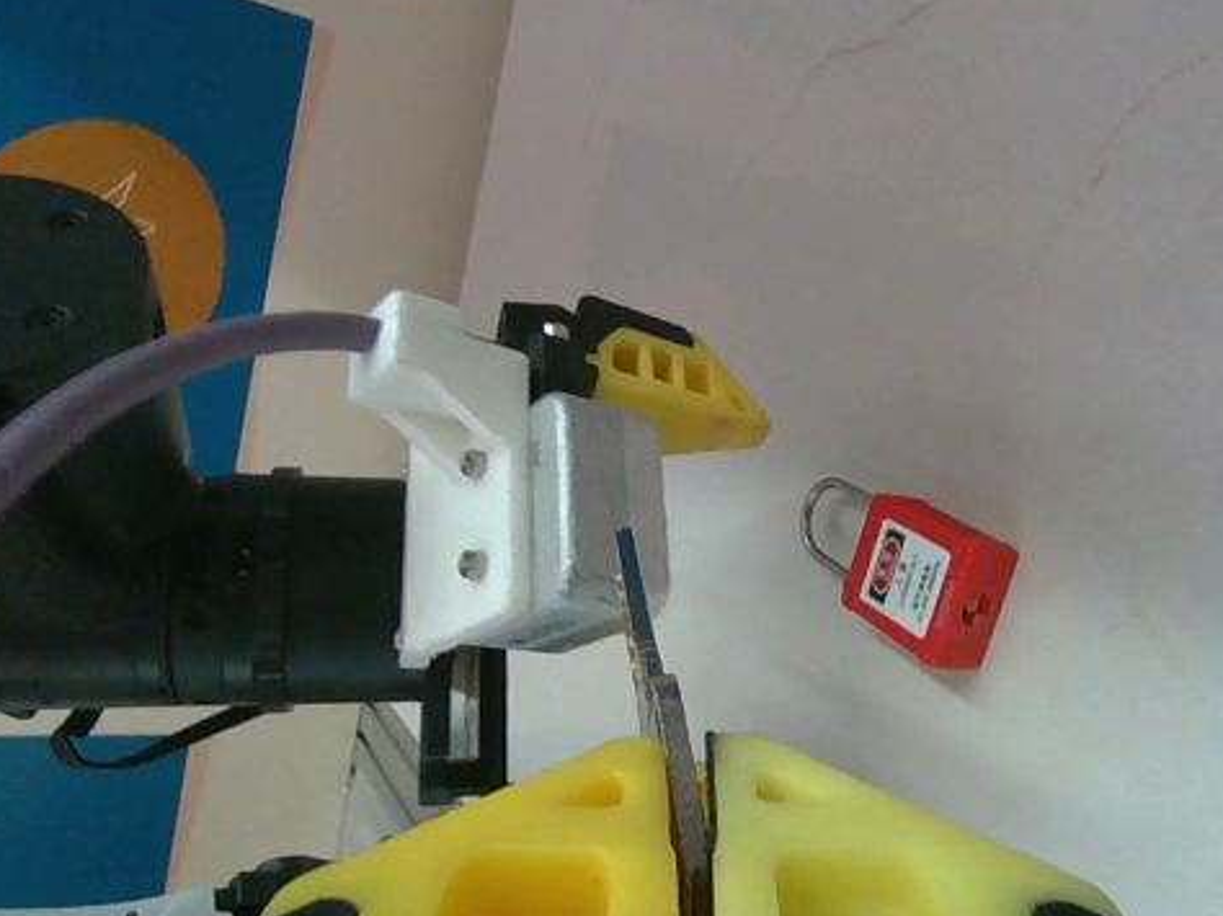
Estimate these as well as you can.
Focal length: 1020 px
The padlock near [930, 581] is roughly 4.0cm across.
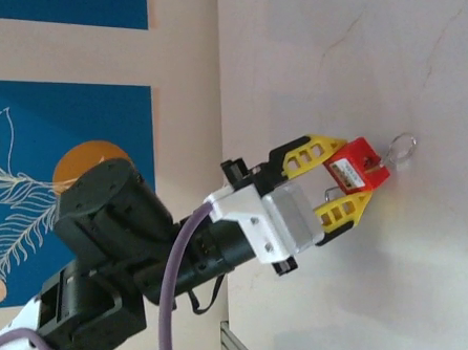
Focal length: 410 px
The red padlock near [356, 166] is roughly 3.7cm across.
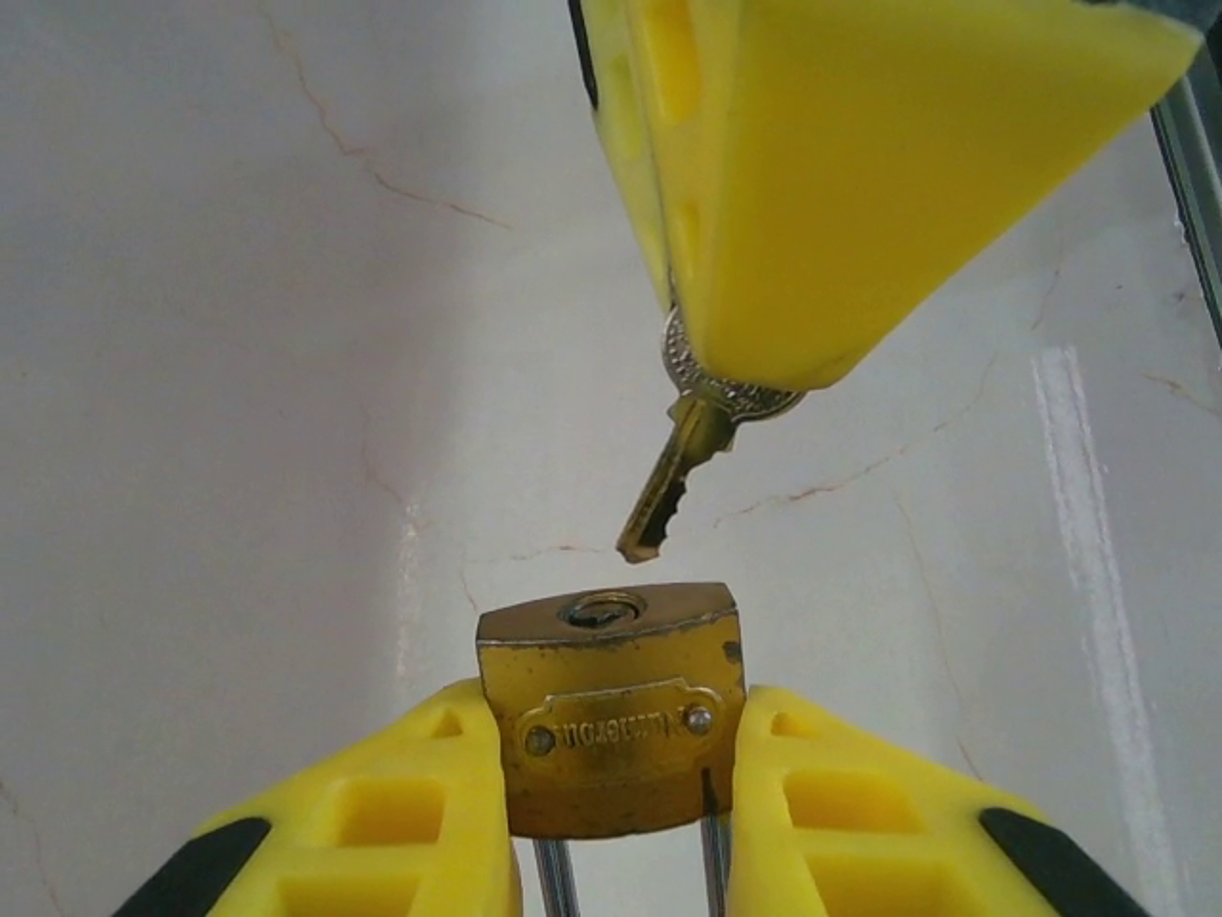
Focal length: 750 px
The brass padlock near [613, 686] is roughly 2.7cm across.
